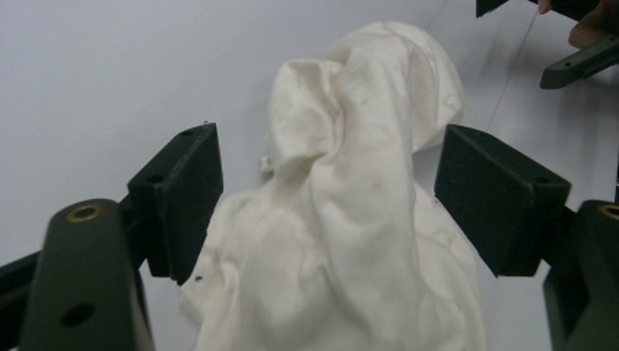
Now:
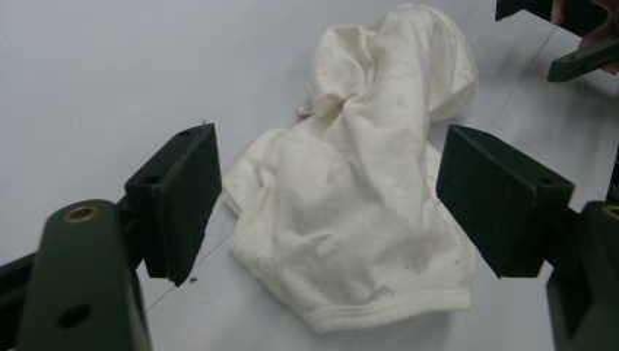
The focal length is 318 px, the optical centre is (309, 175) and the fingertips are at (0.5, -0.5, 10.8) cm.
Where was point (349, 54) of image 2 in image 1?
[311, 98]
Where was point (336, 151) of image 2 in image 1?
[307, 233]
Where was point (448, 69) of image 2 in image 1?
[431, 102]
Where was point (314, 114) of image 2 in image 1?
[278, 176]
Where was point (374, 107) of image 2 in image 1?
[347, 174]
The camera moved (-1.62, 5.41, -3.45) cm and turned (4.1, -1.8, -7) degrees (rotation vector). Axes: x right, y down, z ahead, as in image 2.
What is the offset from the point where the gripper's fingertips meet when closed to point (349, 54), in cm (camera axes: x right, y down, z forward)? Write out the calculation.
Same point in image 1: (311, 98)
Lens distortion: small
With the camera's turn undone = (311, 98) rotated by (-4.1, 1.8, 7) degrees = (329, 123)
Disparity in y = 123 − 54 = 69 px
Pixels from centre = 123 − 175 = -52 px
Depth = (focal length × move down − pixels from centre × move ahead) / disparity = (318 × 5.41 − (-52) × (-3.45)) / 69 = (1720.38 − 179.4) / 69 = 1540.98 / 69 = 22.3 cm
Right of the camera = (x − centre x) × depth / focal length = (349 − 309) × 22.3 / 318 = 2.8 cm
Down from the camera = (y − centre y) × depth / focal length = (54 − 175) × 22.3 / 318 = -8.5 cm
From the fingertips = (right, down, depth) − fingertips = (2.8, -8.5, 22.3) − (0.5, -0.5, 10.8) = (2.3, -8.0, 11.5) cm
Between the fingers? no
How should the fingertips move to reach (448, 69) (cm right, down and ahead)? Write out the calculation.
Same point in image 1: (431, 102)
Lens distortion: small
With the camera's turn undone = (431, 102) rotated by (-4.1, 1.8, 7) degrees = (448, 141)
Disparity in y = 141 − 69 = 72 px
Pixels from centre = 141 − 175 = -34 px
Depth = (focal length × move down − pixels from centre × move ahead) / disparity = (318 × 5.41 − (-34) × (-3.45)) / 72 = (1720.38 − 117.3) / 72 = 1603.08 / 72 = 22.3 cm
Right of the camera = (x − centre x) × depth / focal length = (448 − 309) × 22.3 / 318 = 9.7 cm
Down from the camera = (y − centre y) × depth / focal length = (69 − 175) × 22.3 / 318 = -7.4 cm
From the fingertips = (right, down, depth) − fingertips = (9.7, -7.4, 22.3) − (0.5, -0.5, 10.8) = (9.2, -6.9, 11.5) cm
Between the fingers? no
